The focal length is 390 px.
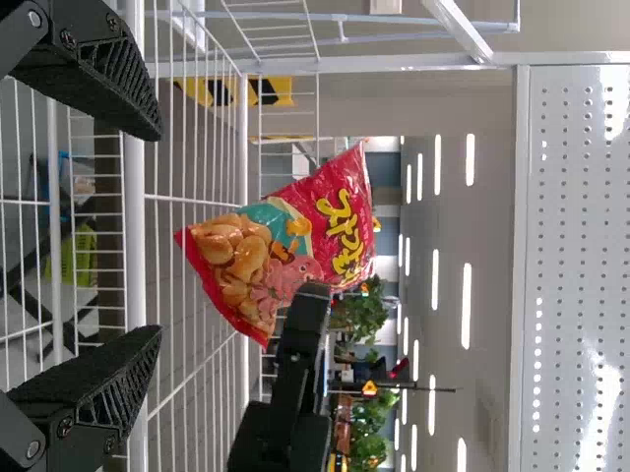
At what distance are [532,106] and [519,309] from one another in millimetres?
249

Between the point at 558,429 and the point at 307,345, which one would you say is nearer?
the point at 307,345

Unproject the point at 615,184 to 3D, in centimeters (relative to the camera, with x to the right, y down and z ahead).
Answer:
(36.4, -5.8, 46.1)

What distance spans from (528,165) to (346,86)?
1142 millimetres

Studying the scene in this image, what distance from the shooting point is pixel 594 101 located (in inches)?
18.09

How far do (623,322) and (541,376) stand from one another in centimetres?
11.8

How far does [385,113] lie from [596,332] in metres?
1.45

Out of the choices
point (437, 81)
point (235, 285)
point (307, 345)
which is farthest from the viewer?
point (437, 81)

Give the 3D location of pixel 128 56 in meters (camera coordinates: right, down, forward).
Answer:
(-0.069, -0.065, 0.142)

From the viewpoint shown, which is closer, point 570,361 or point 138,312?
point 138,312

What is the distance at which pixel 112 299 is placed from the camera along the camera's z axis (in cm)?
54.7

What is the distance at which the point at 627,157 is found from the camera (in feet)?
1.51

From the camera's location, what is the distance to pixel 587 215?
46.5cm

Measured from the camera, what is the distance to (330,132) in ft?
7.07

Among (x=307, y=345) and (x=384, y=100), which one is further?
(x=384, y=100)

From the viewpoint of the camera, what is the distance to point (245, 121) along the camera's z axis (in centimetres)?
50.1

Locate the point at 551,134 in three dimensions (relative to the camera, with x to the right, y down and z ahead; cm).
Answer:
(28.8, -11.9, 46.5)

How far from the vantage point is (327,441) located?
8.72 inches

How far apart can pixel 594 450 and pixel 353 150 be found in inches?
18.70

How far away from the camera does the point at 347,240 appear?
41.8 cm

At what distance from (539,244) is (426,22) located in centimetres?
99.2

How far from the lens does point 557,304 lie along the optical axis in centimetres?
47.3

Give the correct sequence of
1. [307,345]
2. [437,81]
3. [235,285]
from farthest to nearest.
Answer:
[437,81] > [235,285] > [307,345]
